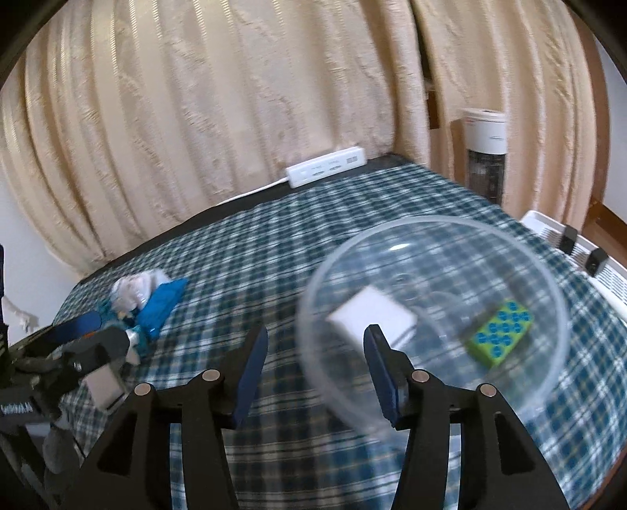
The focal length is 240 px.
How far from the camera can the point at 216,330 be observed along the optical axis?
0.244m

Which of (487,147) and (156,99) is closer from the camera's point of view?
(156,99)

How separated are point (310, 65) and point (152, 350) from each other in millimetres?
585

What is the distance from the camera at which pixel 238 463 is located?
128mm

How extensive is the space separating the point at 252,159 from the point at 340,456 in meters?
0.558

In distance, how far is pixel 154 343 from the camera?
249mm

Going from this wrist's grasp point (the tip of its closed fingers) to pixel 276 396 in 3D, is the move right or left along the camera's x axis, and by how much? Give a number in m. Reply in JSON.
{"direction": "left", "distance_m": 0.030}

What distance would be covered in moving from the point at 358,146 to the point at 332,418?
55.5 cm

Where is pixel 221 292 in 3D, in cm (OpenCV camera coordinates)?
(-11.8, 3.4, 29.4)

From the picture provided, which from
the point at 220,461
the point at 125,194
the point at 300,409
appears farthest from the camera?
the point at 125,194

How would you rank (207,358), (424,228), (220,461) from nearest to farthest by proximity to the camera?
(220,461)
(207,358)
(424,228)

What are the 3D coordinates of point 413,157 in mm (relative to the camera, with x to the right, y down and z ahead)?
(236, -254, 496)

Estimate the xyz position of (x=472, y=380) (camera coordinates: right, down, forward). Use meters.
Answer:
(0.115, 0.083, 0.133)

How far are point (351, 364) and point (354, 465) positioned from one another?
3.19 inches

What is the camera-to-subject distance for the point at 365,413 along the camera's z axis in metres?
0.114

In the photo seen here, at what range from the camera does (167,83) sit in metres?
0.335

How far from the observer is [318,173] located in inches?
20.42

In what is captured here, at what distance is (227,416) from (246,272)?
26.4 cm

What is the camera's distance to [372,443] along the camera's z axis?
0.406 ft

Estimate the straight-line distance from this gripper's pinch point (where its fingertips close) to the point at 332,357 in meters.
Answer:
0.069

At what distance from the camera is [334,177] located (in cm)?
50.7

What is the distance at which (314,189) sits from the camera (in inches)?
18.84

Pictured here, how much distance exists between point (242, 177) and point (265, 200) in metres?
0.094

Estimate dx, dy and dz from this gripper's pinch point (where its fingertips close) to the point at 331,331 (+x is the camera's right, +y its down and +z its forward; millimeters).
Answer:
(14, 21, 75)

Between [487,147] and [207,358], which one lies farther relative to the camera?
[487,147]

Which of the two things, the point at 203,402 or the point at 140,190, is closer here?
the point at 203,402

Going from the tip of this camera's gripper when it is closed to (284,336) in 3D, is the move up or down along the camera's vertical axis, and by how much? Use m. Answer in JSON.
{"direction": "down", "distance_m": 0.028}
